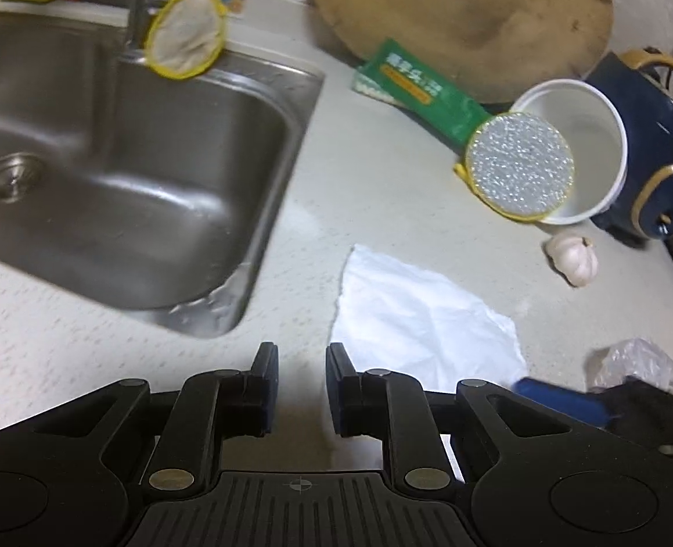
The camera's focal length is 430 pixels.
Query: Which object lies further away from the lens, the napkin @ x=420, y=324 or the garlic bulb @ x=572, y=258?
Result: garlic bulb
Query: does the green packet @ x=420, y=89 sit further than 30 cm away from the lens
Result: Yes.
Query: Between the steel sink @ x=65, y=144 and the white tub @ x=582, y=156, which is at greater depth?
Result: steel sink
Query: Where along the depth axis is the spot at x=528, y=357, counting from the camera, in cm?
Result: 28.3
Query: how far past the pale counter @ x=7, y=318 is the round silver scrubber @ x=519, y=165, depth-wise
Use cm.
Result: 20.9
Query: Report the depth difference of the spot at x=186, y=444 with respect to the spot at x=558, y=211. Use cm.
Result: -31.8
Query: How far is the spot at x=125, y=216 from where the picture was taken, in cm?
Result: 51.1
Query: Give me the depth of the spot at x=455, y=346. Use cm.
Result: 26.8
